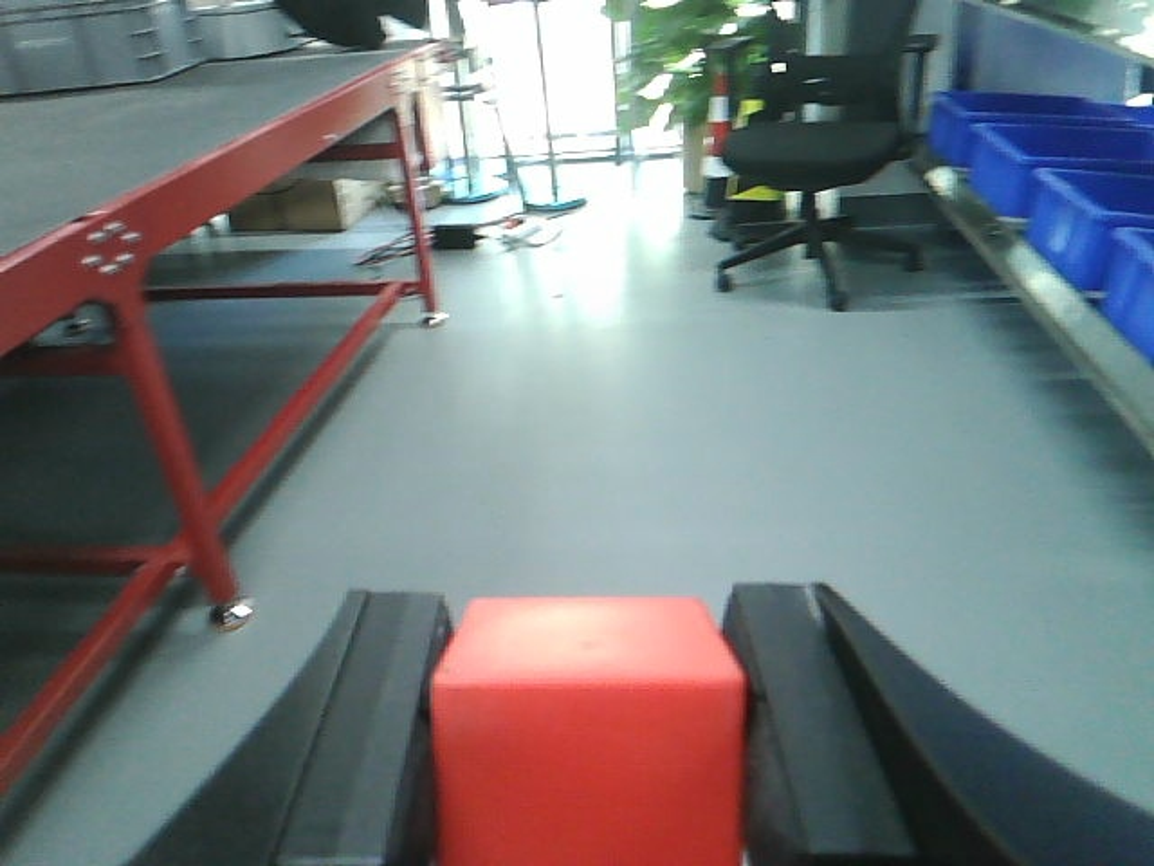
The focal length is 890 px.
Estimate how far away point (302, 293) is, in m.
2.830
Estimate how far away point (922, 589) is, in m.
1.566
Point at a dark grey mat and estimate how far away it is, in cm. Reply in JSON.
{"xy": [172, 130], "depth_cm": 182.0}
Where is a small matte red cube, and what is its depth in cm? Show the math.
Position in the image: (585, 740)
Edges: (431, 731), (745, 731)
Apparent span = 745 − 431 = 314 px
Actual span ≈ 3.2 cm
Depth = focal length × actual span / apparent span = 890 × 3.2 / 314 = 9.1 cm
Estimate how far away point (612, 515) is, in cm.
183.9
